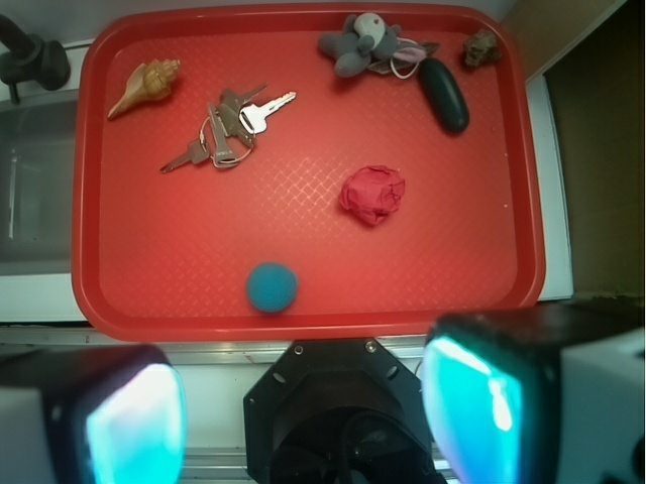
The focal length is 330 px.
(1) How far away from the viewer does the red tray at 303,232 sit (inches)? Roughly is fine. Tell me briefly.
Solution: Around 12in.
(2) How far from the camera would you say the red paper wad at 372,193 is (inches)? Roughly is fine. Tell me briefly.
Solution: Estimated at 10in.
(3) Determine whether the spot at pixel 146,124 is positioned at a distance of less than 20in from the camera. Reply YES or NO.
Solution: YES.
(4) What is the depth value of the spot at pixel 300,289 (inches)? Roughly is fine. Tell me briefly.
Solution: About 11in from the camera.
